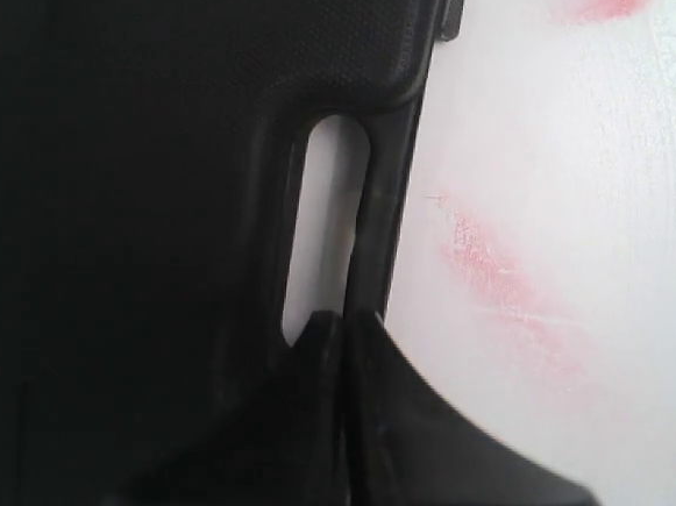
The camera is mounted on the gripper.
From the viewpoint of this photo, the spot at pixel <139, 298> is 18.0 centimetres away.
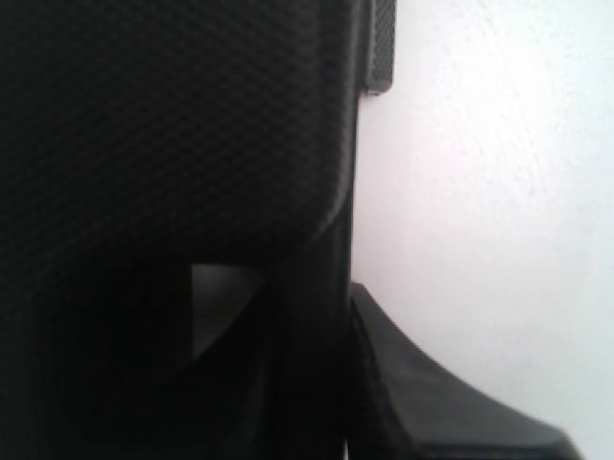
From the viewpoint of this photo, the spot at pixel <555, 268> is 12.6 centimetres away.
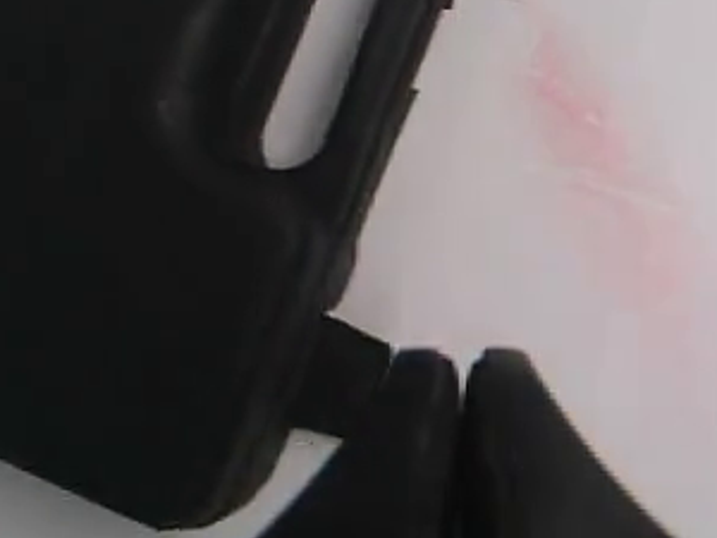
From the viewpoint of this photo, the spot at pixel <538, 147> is 31.9 centimetres away.
